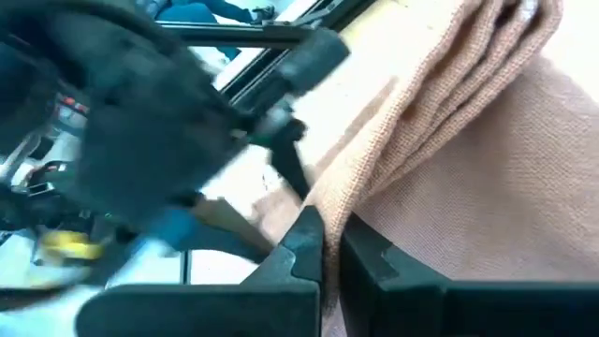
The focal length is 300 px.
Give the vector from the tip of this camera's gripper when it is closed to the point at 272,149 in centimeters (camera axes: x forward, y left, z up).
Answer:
(6.2, 2.5, 3.0)

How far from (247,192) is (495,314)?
0.969ft

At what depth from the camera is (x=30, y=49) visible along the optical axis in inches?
4.82

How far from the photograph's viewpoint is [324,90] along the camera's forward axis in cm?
33.0

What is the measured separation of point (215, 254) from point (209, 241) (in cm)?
15.2

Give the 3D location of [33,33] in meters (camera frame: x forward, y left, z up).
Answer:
(0.122, 0.108, 0.055)

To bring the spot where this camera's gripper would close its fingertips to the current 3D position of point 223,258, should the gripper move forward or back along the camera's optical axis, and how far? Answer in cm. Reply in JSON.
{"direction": "forward", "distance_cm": 18.3}

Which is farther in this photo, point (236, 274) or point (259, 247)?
point (236, 274)

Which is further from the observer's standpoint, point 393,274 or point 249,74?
point 249,74

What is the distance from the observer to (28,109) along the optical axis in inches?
4.95

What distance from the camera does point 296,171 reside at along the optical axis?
0.593 ft

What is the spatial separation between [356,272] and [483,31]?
9.3 cm

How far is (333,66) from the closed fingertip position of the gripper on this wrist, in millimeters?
87

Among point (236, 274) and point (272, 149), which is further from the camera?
point (236, 274)

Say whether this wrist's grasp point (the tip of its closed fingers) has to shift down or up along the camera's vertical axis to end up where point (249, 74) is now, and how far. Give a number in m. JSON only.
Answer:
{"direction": "up", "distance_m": 0.139}

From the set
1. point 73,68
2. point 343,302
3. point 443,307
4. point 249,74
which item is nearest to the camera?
point 443,307

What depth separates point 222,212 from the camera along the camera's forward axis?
17.0cm

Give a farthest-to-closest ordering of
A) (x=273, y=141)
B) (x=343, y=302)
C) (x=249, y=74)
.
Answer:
(x=249, y=74) → (x=273, y=141) → (x=343, y=302)

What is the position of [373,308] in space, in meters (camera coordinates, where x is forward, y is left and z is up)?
(0.061, -0.015, -0.028)

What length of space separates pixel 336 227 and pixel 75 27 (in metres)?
0.135

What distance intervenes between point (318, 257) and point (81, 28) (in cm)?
13.7

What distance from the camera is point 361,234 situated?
78 millimetres

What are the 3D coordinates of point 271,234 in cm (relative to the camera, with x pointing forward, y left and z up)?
(26.4, 2.4, -5.7)

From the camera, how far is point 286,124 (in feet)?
0.553

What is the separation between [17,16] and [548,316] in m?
0.181

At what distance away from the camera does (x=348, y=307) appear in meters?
0.080

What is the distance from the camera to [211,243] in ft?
0.542
